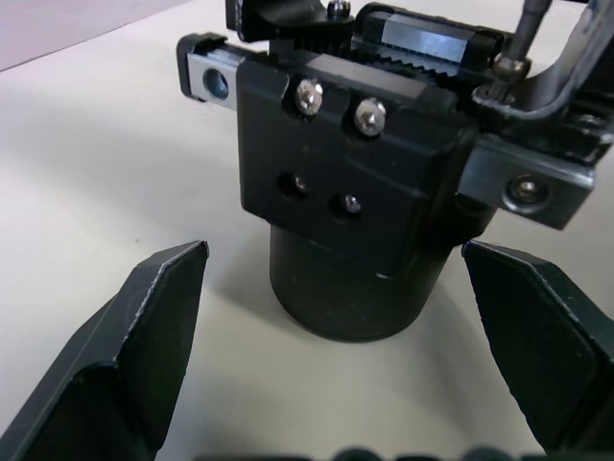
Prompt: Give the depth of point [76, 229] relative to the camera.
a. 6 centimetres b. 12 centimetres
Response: b. 12 centimetres

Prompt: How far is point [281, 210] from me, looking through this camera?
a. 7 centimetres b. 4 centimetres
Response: a. 7 centimetres

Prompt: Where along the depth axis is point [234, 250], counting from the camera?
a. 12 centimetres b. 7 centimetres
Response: a. 12 centimetres

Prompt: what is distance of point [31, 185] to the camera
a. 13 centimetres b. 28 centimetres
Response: a. 13 centimetres

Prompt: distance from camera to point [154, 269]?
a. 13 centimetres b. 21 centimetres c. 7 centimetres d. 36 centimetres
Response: c. 7 centimetres

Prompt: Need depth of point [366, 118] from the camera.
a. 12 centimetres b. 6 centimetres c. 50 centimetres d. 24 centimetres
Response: b. 6 centimetres

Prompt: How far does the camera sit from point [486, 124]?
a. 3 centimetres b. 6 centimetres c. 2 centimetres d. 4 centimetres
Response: b. 6 centimetres

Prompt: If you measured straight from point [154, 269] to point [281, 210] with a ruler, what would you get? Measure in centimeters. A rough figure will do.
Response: 3 centimetres.

